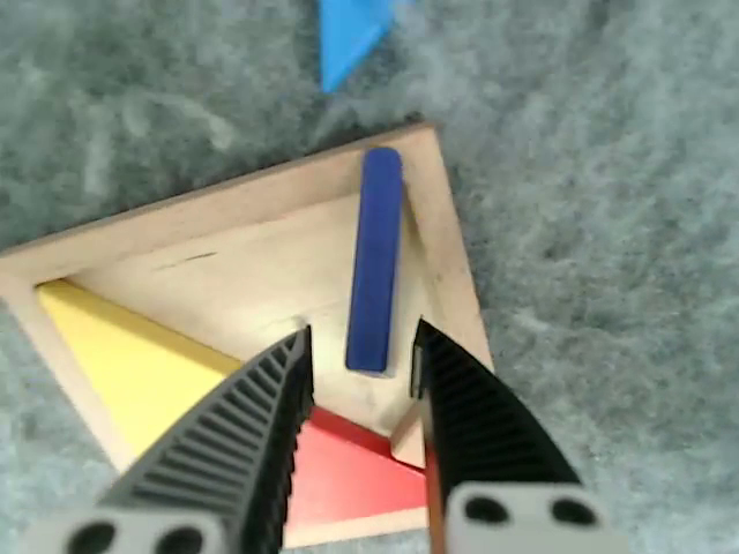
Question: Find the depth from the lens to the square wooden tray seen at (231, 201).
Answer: about 5.1 inches

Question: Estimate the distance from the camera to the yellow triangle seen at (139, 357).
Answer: about 5.9 inches

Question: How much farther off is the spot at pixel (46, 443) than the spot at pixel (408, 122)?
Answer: about 2.2 inches

